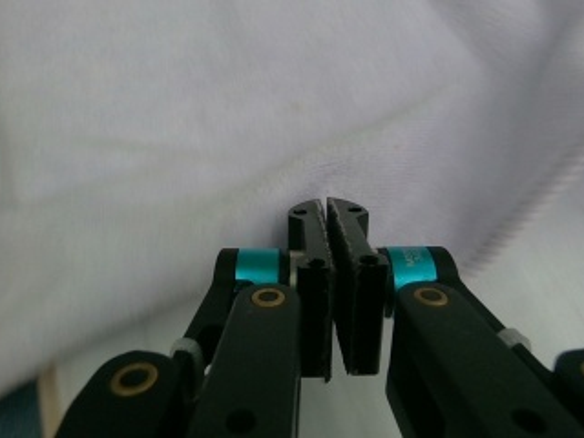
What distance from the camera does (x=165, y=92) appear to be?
0.152 m

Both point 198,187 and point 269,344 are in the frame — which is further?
point 198,187

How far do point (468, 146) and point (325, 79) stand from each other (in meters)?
0.060

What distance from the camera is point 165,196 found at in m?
0.131

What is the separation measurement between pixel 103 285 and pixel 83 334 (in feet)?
0.049

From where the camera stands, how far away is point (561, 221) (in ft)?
0.417

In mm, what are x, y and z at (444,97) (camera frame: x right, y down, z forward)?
(59, -47, 155)

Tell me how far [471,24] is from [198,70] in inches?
4.51

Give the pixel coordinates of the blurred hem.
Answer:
[535, 201]

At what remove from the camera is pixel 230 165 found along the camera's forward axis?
0.455 ft

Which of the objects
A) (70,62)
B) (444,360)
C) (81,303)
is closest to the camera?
(444,360)

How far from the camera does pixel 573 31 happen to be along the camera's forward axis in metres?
0.157

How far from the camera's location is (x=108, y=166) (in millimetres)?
143

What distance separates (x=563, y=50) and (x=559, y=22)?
0.020 meters

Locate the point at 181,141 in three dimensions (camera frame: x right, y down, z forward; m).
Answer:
(-0.039, -0.027, 0.139)

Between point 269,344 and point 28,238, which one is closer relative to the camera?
point 269,344

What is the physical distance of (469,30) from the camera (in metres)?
0.165

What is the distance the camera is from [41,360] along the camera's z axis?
0.407 feet
